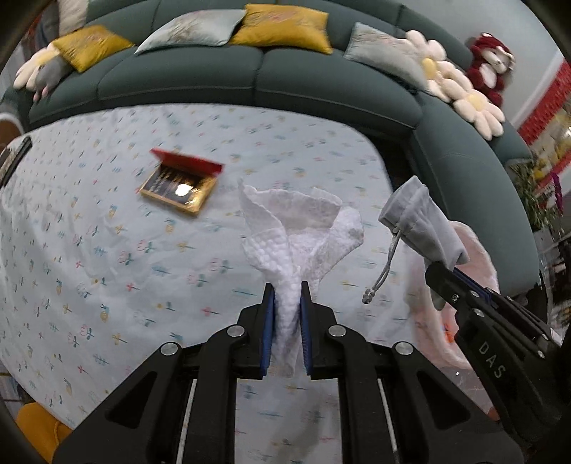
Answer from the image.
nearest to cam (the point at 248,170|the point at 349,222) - The point at 349,222.
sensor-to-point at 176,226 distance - 9.5 inches.
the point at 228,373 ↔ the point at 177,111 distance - 17.3 inches.
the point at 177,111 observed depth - 13.4 inches.
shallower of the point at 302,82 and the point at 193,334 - The point at 193,334.
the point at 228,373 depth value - 2.2 inches.
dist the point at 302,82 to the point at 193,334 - 31.2 inches.
